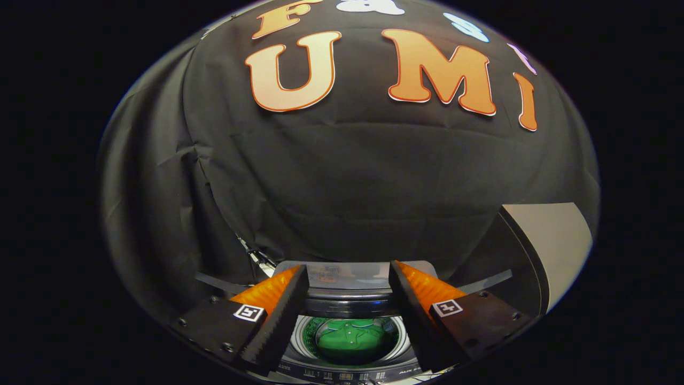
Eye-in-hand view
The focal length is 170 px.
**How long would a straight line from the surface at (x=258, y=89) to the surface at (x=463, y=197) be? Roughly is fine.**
81cm

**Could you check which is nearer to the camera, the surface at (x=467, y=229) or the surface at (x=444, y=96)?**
the surface at (x=444, y=96)

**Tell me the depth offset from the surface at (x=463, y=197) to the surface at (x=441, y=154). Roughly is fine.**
-7cm

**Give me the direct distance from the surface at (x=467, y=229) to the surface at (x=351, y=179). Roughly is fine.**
56cm

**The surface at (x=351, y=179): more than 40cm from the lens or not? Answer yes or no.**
yes

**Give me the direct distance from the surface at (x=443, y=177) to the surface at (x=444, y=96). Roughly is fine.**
29cm

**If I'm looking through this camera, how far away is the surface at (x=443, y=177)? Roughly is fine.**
49cm

